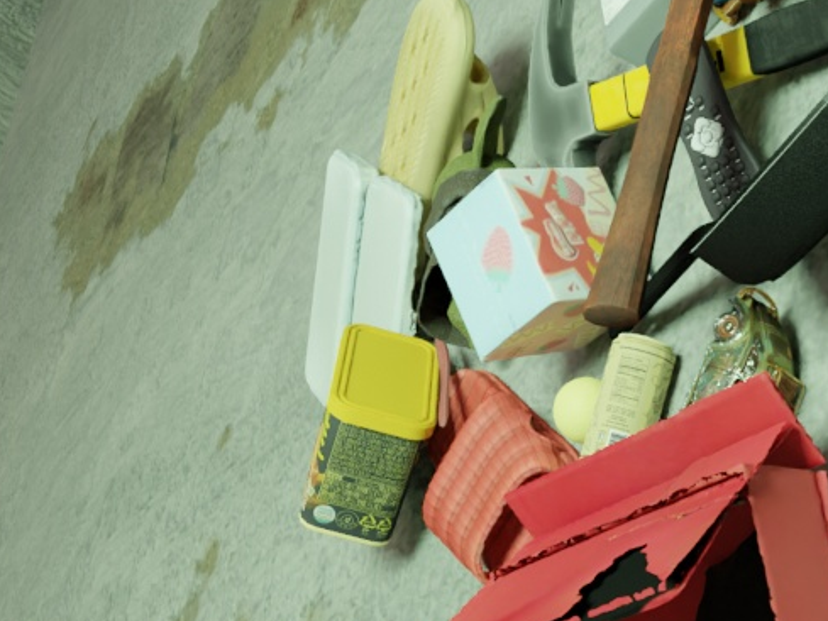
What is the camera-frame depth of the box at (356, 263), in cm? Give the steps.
Edge pixels: (353, 156), (326, 404)
Physical span across the line of sight ~ 19.6 cm
Apparent span = sqrt((353 - 326)**2 + (404 - 156)**2) = 249 px
Focal length ~ 1550 px
Depth = focal length * physical span / apparent span = 1550 * 19.6 / 249 = 122.0 cm
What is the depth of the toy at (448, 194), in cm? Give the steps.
Edge pixels: (496, 97), (442, 340)
Physical span across the line of sight ~ 17.3 cm
Apparent span = sqrt((496 - 442)**2 + (340 - 97)**2) = 249 px
Depth = focal length * physical span / apparent span = 1550 * 17.3 / 249 = 107.7 cm
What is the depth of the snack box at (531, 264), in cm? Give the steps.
Edge pixels: (520, 167), (520, 357)
Physical span across the line of sight ~ 11.7 cm
Apparent span = 357 - 167 = 190 px
Depth = focal length * physical span / apparent span = 1550 * 11.7 / 190 = 95.4 cm
